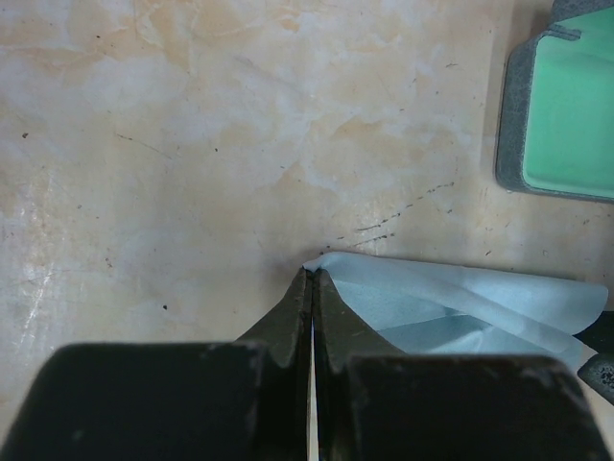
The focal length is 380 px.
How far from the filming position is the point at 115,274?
135mm

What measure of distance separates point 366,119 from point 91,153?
104 millimetres

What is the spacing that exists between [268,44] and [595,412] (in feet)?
0.796

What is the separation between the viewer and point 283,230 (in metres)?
0.149

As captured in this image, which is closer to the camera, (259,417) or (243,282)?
(259,417)

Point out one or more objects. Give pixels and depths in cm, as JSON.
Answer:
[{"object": "open green-lined case", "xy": [566, 107], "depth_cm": 17.6}, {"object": "light blue cloth", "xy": [460, 303], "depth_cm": 15.9}, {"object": "tabletop", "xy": [193, 144], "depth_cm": 13.8}]

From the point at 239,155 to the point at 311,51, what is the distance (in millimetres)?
50

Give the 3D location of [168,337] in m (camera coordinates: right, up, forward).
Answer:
(-0.054, -0.040, 0.141)

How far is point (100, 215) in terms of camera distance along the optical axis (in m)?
0.133

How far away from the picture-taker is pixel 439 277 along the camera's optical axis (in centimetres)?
15.8

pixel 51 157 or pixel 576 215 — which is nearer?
pixel 51 157

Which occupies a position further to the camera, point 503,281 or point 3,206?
point 503,281

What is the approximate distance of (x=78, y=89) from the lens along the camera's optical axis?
128mm

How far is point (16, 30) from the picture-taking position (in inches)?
4.82

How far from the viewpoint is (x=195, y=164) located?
139mm

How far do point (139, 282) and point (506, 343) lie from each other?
0.158 m

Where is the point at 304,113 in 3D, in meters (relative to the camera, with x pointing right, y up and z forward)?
(-0.003, 0.046, 0.147)

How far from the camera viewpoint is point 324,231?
0.503ft
